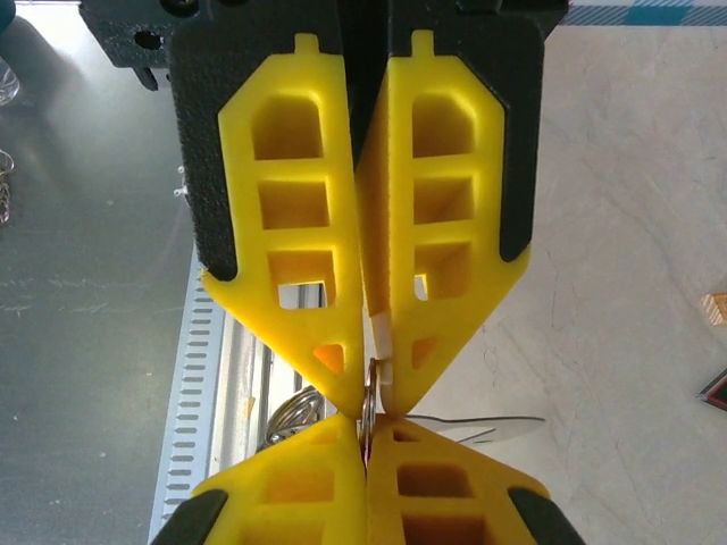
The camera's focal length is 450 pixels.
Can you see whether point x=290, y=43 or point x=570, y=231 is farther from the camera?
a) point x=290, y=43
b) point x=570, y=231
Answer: b)
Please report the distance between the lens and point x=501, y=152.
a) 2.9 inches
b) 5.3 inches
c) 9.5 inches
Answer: a)
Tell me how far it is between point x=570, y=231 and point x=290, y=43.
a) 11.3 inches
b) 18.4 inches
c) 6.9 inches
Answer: b)
